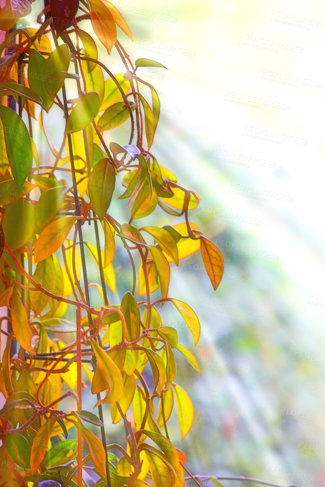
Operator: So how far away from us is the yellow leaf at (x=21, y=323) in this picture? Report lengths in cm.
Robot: about 57.9 cm
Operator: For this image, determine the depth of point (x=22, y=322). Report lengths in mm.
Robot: about 579 mm
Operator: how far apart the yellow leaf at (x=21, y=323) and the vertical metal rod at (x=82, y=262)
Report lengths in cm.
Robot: about 10.0 cm
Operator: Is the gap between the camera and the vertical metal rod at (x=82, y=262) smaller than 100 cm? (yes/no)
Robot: yes
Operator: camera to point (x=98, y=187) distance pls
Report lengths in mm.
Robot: about 547 mm
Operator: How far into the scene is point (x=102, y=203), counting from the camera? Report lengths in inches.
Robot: about 21.7 in
